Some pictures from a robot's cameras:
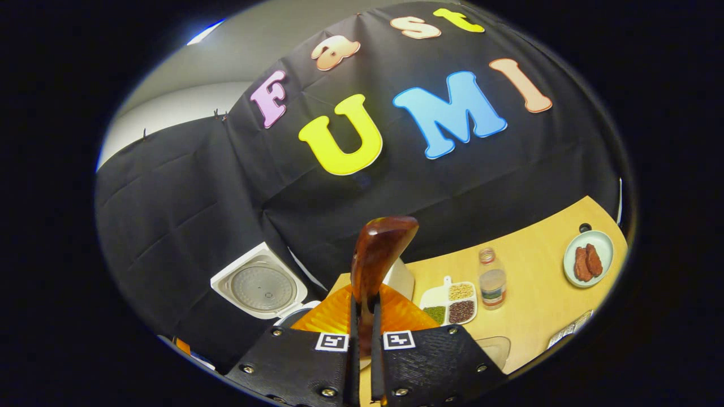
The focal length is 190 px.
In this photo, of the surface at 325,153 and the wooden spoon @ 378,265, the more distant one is the surface at 325,153.
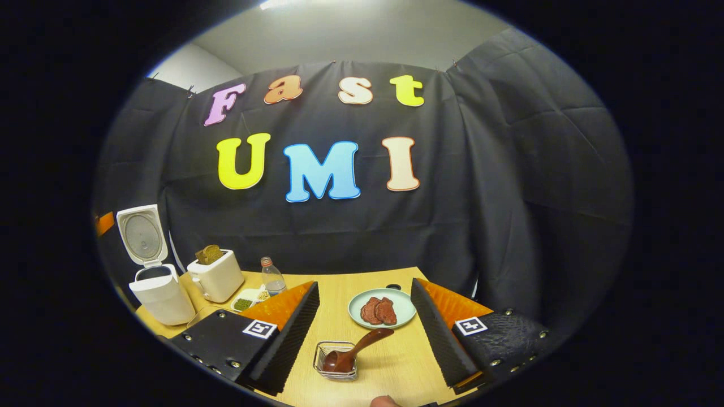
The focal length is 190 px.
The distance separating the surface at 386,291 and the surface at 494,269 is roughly 49.2 cm.
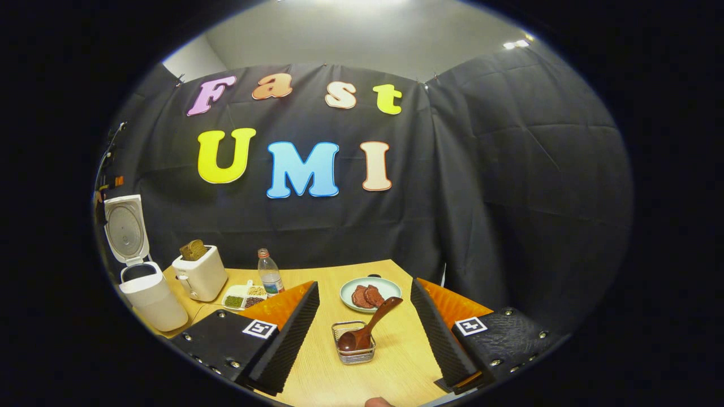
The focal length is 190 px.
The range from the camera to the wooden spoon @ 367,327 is 27.5 cm.
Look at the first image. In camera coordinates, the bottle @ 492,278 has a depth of 25.2 cm.
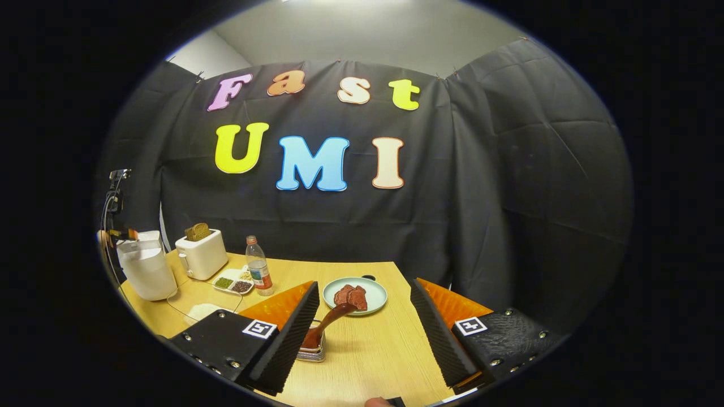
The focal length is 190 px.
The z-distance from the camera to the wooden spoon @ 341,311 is 24.6 cm.
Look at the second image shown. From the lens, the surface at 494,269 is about 59.4 cm away.
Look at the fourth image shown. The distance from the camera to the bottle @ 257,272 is 43.4 cm.
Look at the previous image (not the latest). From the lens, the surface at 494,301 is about 61.5 cm away.
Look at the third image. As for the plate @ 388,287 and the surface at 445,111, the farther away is the surface at 445,111.
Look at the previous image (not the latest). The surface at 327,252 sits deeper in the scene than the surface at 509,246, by 27.3 cm.
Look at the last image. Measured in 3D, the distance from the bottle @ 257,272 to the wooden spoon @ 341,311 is 33.2 cm.
